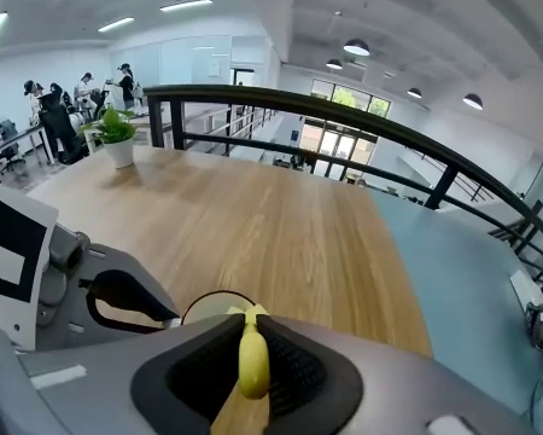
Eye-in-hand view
1. Determine whether the spot at (x=282, y=219) or the spot at (x=419, y=221) is closer to the camera.
the spot at (x=282, y=219)
2. the depth at the spot at (x=387, y=129)? [inches] Round it.
about 27 inches
3. Is the spot at (x=362, y=226) less than 50 inches away from where the picture was taken? (Y/N)
Y
4. How far back from the lens is the spot at (x=241, y=270)? [inches] Round it.
about 12 inches
5. How much farther away does the spot at (x=258, y=64) sit than the spot at (x=415, y=291)? [inches] Round it.
about 154 inches
6. Roughly how far is the spot at (x=362, y=226) from the spot at (x=258, y=64) in the actual scene? [inches] Round it.
about 227 inches
7. If you stretched a string from the spot at (x=387, y=129) straight to the spot at (x=419, y=221), how long would it be? [inches] Round it.
about 16 inches
